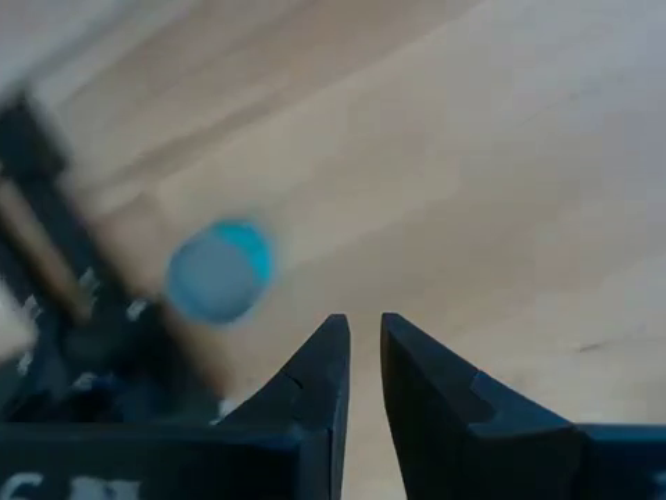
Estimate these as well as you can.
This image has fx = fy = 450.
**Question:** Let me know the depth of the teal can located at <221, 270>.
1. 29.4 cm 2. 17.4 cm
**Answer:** 1

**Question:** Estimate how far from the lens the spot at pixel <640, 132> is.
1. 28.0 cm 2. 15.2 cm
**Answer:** 1

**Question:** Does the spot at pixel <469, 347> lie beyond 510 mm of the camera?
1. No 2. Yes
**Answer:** 1

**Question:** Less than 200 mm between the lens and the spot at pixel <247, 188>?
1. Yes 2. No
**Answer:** 2

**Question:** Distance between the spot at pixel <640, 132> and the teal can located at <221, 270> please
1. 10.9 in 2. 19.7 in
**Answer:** 1

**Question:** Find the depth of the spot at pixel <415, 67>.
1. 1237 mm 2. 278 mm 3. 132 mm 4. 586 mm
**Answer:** 2

